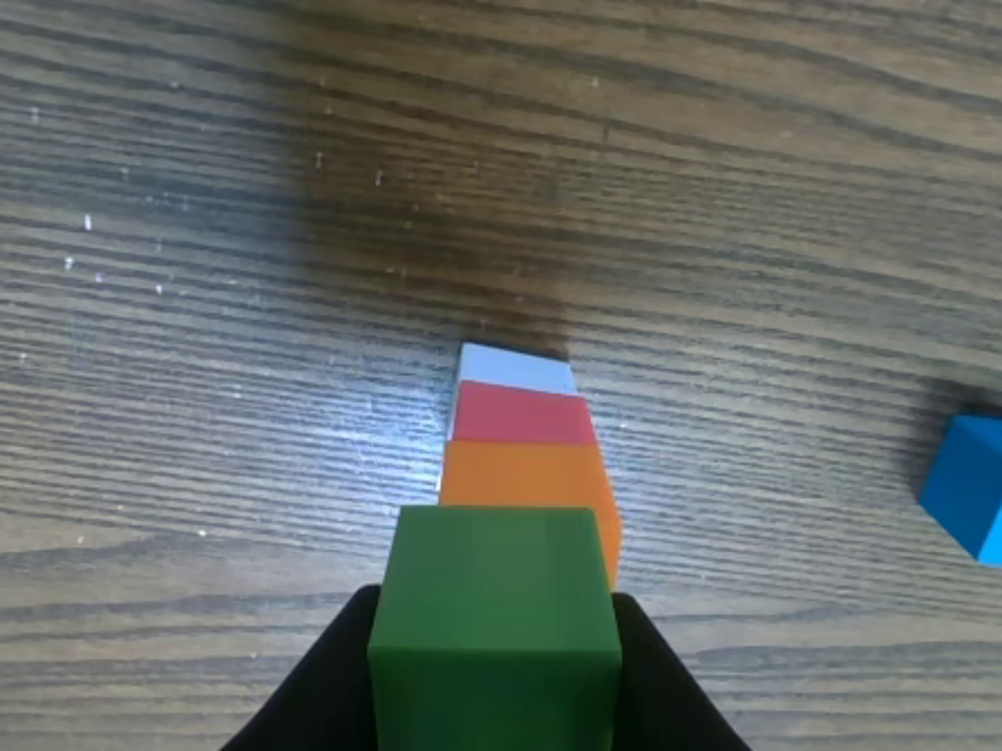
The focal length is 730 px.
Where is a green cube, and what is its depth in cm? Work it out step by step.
Pixel: (493, 635)
Endpoints: (370, 656), (620, 656)
Size in pixels = 620 - 370 = 250 px
Physical size ≈ 2.6 cm
Distance from the camera = focal length × physical size / size in pixels = 730 × 2.6 / 250 = 7.6 cm
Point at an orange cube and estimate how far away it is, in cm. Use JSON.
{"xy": [551, 477], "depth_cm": 11.7}
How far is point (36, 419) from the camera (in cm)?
18.0
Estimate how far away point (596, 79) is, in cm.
15.0
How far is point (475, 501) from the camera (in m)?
0.112
